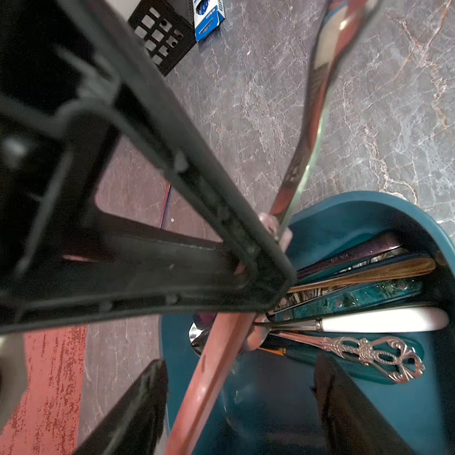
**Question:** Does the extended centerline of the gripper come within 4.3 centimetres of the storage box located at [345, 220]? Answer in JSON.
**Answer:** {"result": false}

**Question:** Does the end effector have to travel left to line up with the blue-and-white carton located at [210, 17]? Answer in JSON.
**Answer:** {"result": true}

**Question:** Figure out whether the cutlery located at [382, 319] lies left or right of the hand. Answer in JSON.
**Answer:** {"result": "right"}

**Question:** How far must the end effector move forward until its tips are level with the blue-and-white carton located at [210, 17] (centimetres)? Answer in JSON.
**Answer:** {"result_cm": 38.8}

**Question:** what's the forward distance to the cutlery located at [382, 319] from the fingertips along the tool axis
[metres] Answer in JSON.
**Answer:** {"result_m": 0.068}

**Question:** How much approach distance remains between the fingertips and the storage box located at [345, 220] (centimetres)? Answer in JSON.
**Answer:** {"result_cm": 10.4}

